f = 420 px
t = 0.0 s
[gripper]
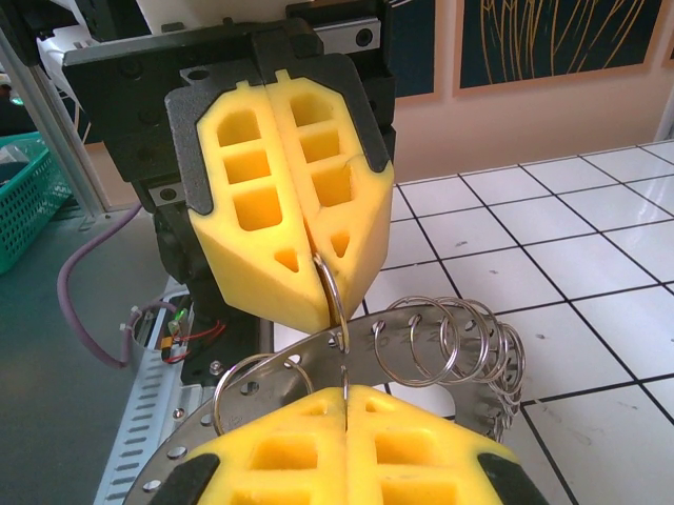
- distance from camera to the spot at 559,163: 0.656 meters
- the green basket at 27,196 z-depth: 0.608 meters
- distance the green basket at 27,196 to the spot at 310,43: 0.662 meters
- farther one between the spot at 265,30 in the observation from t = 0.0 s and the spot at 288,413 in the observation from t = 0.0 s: the spot at 265,30 in the observation from t = 0.0 s
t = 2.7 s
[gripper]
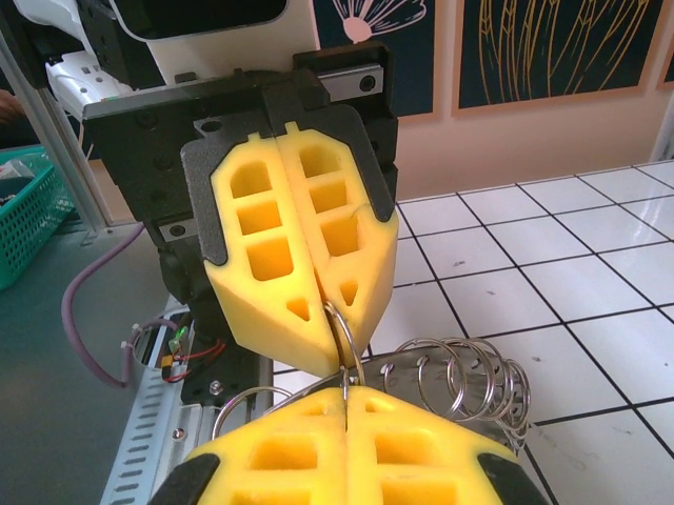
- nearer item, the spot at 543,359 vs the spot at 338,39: the spot at 543,359
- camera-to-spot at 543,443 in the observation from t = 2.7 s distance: 0.323 meters
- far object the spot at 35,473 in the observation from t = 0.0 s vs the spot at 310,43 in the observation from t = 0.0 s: the spot at 35,473 in the observation from t = 0.0 s
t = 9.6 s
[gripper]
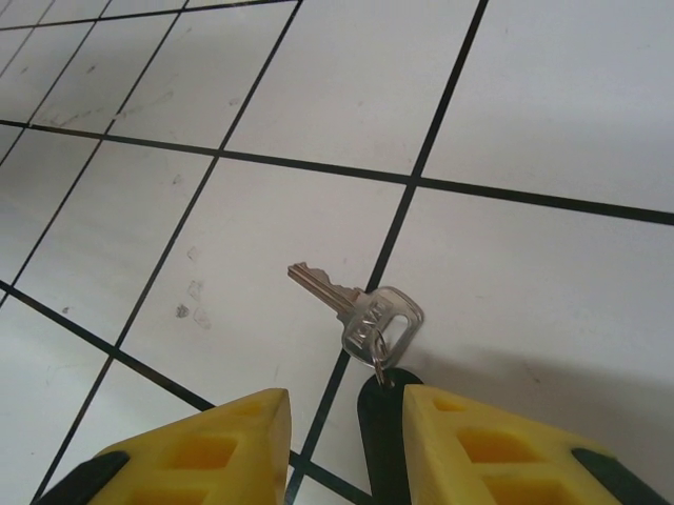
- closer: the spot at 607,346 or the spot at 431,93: the spot at 607,346
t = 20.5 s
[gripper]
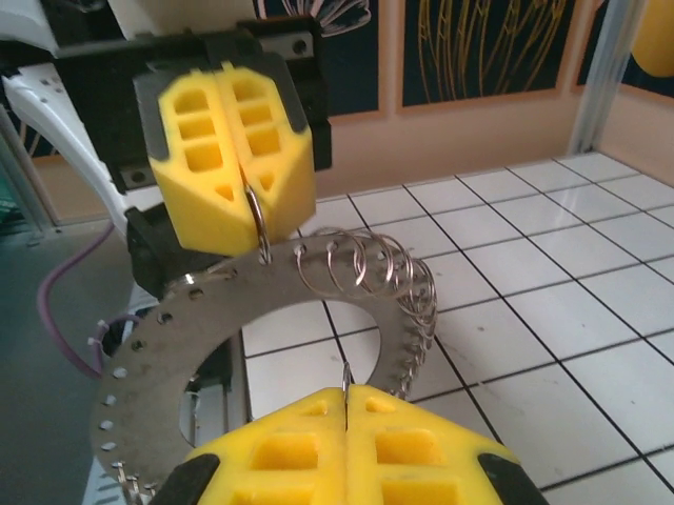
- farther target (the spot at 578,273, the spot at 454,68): the spot at 454,68
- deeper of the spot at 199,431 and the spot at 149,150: the spot at 199,431
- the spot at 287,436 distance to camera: 0.070 meters
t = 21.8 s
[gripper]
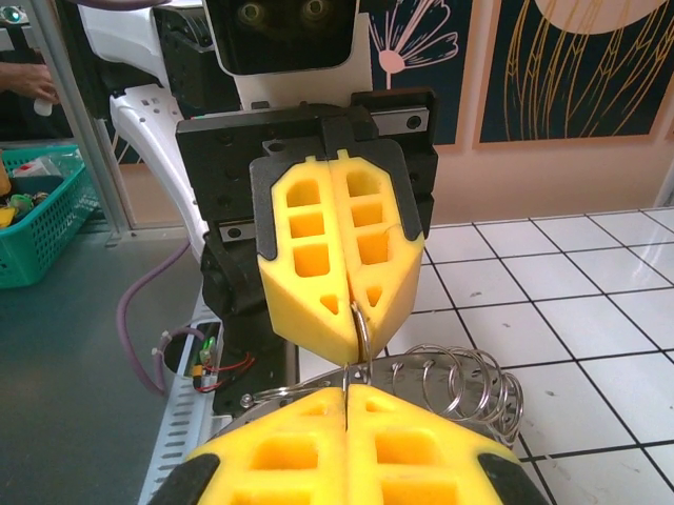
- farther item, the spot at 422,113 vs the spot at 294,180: the spot at 422,113
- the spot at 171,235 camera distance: 0.696 meters
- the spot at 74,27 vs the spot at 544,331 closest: the spot at 74,27
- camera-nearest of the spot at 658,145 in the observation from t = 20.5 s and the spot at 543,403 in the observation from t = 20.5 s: the spot at 543,403 in the observation from t = 20.5 s
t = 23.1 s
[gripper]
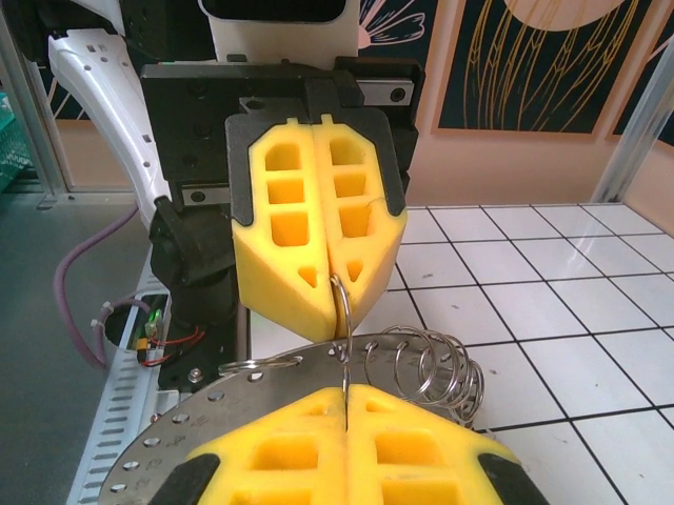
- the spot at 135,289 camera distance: 0.493 meters
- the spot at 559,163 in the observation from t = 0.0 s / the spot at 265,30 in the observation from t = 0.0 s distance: 0.656 meters
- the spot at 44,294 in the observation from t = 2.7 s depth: 0.561 meters
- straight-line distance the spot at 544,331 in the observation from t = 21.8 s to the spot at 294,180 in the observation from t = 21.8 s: 0.449 meters
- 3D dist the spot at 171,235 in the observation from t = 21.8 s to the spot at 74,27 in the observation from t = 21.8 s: 0.364 meters
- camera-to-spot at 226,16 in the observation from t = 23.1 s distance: 0.138 meters
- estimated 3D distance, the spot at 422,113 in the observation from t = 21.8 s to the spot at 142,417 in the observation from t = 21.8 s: 0.393 meters
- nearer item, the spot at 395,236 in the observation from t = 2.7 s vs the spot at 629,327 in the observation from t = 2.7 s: the spot at 395,236 in the observation from t = 2.7 s
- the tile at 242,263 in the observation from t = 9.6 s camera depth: 0.165 meters
